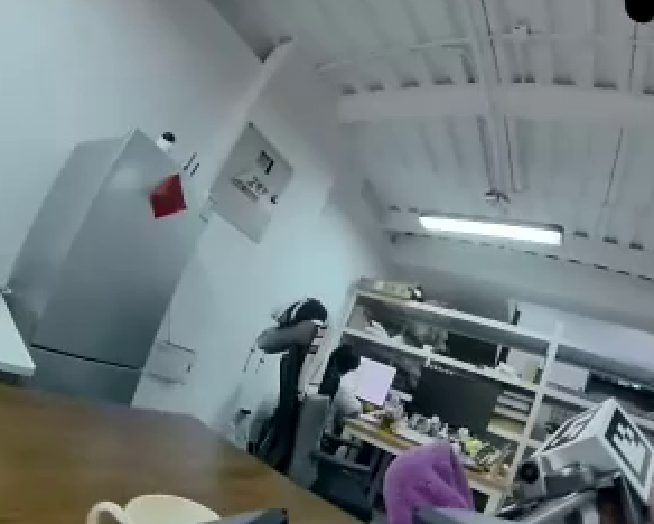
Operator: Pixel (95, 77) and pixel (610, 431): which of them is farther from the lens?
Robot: Pixel (95, 77).
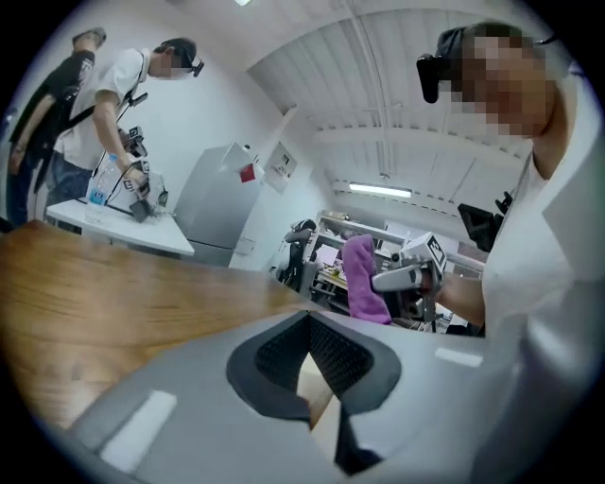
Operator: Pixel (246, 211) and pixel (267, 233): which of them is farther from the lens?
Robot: Pixel (267, 233).
